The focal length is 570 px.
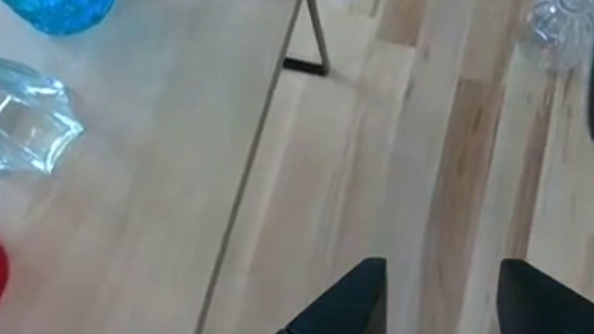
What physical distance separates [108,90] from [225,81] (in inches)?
2.91

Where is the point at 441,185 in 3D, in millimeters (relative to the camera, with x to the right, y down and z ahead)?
(125, 16, 480)

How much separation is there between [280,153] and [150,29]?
162 mm

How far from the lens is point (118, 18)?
1.305 ft

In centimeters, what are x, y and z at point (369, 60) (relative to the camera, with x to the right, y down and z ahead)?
(6.8, -9.7, 52.3)

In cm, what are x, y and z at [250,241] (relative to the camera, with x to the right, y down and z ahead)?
(-3.7, 6.3, 49.3)

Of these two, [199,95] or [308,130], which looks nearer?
[199,95]

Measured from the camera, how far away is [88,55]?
393 millimetres

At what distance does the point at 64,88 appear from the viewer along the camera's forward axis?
387mm

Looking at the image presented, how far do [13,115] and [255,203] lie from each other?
0.205m

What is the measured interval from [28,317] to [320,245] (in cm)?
21.7

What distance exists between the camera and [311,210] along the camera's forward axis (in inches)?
19.37

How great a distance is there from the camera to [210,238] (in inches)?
13.66

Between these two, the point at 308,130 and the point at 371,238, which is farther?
the point at 308,130

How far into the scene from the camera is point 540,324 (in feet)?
0.253

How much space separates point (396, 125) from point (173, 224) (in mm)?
229

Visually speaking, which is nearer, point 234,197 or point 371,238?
point 234,197

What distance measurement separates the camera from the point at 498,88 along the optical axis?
1.626 ft

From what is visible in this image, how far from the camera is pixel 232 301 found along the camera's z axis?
0.481 metres

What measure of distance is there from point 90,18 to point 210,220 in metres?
0.154

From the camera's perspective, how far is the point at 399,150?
0.494 metres

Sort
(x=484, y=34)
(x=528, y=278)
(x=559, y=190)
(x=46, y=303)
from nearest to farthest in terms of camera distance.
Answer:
(x=528, y=278) < (x=46, y=303) < (x=559, y=190) < (x=484, y=34)

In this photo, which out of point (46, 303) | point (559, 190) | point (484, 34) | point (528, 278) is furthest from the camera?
point (484, 34)
